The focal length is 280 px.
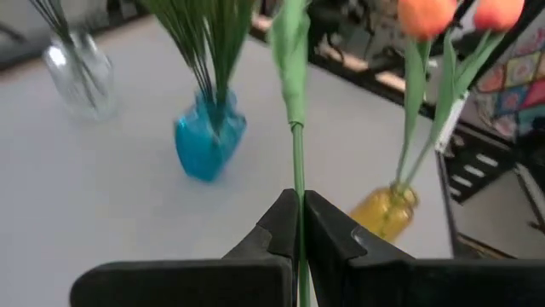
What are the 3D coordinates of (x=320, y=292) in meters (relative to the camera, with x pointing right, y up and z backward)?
(0.013, -0.040, -0.080)

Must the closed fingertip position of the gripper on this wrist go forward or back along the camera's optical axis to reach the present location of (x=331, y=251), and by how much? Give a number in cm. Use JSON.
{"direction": "back", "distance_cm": 4.3}

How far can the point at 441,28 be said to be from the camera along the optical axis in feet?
0.63

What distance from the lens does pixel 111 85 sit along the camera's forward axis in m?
0.41

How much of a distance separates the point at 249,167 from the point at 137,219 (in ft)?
0.56

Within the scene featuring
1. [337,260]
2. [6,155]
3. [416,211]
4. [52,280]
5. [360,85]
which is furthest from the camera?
[360,85]

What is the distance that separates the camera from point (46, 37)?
458mm

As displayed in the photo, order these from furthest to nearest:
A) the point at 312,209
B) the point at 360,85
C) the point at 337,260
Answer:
the point at 360,85 > the point at 312,209 > the point at 337,260

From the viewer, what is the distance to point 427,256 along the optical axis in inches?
16.25

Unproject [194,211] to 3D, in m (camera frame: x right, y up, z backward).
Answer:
(-0.102, -0.070, -0.347)

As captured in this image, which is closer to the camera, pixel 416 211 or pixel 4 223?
pixel 4 223

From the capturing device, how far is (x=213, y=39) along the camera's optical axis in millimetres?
242

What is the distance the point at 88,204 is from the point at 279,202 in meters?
0.31

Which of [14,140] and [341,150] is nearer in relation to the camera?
[14,140]

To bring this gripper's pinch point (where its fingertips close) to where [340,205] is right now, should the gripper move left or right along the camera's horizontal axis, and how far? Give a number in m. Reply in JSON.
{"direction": "right", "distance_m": 0.090}

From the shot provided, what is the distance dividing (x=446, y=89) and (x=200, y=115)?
0.856 ft

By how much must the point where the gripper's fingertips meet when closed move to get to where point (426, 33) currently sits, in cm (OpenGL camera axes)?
(9.5, 10.4, -8.1)

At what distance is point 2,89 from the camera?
1.242ft

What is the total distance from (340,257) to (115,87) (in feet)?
1.63

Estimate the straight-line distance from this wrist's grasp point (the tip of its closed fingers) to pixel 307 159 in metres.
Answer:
0.37

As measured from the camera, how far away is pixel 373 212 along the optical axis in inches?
12.86

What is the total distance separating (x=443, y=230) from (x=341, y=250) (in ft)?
1.61

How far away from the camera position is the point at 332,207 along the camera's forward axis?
0.09 m

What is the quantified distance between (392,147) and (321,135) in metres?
0.17

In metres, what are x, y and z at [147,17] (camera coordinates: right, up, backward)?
(-0.290, 0.315, -0.622)

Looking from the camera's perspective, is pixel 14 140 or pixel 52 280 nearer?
pixel 52 280

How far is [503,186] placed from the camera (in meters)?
1.79
